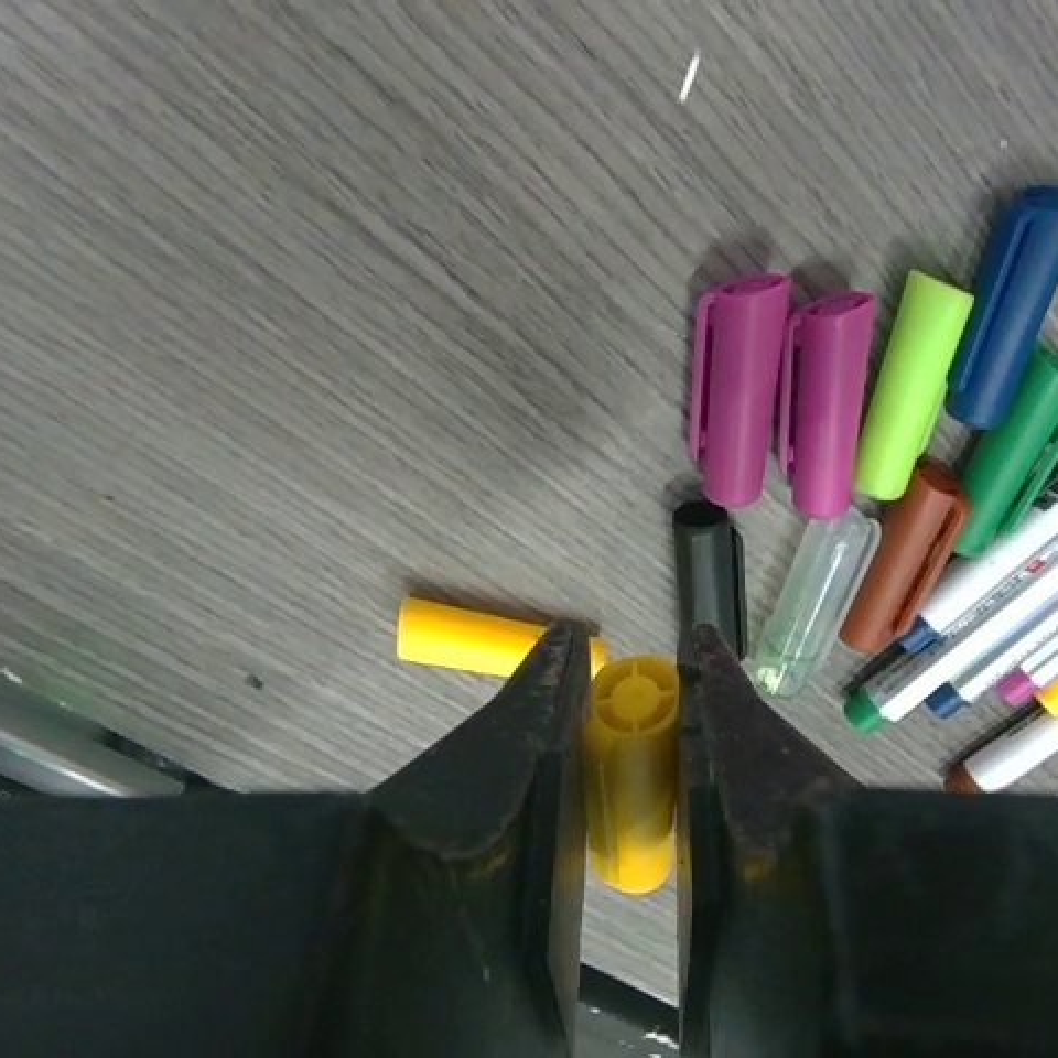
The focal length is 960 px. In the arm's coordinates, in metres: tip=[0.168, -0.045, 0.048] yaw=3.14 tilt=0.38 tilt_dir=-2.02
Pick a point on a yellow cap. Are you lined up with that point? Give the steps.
Yellow cap: pixel (629, 732)
Spot straight below the gripper: (590, 525)
Offset right in the image ~ -0.004 m
Offset up in the image ~ 0.011 m (measured in the arm's xy plane; from this camera angle, the point appears below the landing spot)
Image right, in the arm's axes = (cos(yaw), sin(yaw)) = (cos(3.14), sin(3.14)) = (-1.000, 0.002)
Image up, in the arm's axes = (-sin(yaw), cos(yaw)) = (-0.002, -1.000)
Move = offset right * image right + offset up * image up = -0.004 * (-1.000, 0.002) + 0.011 * (-0.002, -1.000) = (0.004, -0.011) m
Target = tip + move = (0.168, -0.045) + (0.004, -0.011) = (0.172, -0.056) m
Distance to move = sqrt(0.004**2 + (-0.011)**2) = 0.012 m
Lined up (within 0.02 m)? 0.012 < 0.02, so yes
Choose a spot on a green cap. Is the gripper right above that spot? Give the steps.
Green cap: pixel (933, 307)
Spot straight below the gripper: (590, 525)
Offset right in the image ~ 0.057 m
Offset up in the image ~ 0.043 m
Image right, in the arm's axes = (cos(yaw), sin(yaw)) = (cos(3.14), sin(3.14)) = (-1.000, 0.002)
Image up, in the arm's axes = (-sin(yaw), cos(yaw)) = (-0.002, -1.000)
Move = offset right * image right + offset up * image up = 0.057 * (-1.000, 0.002) + 0.043 * (-0.002, -1.000) = (-0.057, -0.043) m
Target = tip + move = (0.168, -0.045) + (-0.057, -0.043) = (0.111, -0.088) m
Distance to move = sqrt((-0.057)**2 + (-0.043)**2) = 0.071 m
Lined up (within 0.02 m)? 0.071 >= 0.02, so no
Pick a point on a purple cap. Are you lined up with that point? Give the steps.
Purple cap: pixel (829, 329)
Spot straight below the gripper: (590, 525)
Offset right in the image ~ 0.039 m
Offset up in the image ~ 0.041 m
Image right, in the arm's axes = (cos(yaw), sin(yaw)) = (cos(3.14), sin(3.14)) = (-1.000, 0.002)
Image up, in the arm's axes = (-sin(yaw), cos(yaw)) = (-0.002, -1.000)
Move = offset right * image right + offset up * image up = 0.039 * (-1.000, 0.002) + 0.041 * (-0.002, -1.000) = (-0.039, -0.041) m
Target = tip + move = (0.168, -0.045) + (-0.039, -0.041) = (0.129, -0.086) m
Distance to move = sqrt((-0.039)**2 + (-0.041)**2) = 0.057 m
Lined up (within 0.02 m)? 0.057 >= 0.02, so no
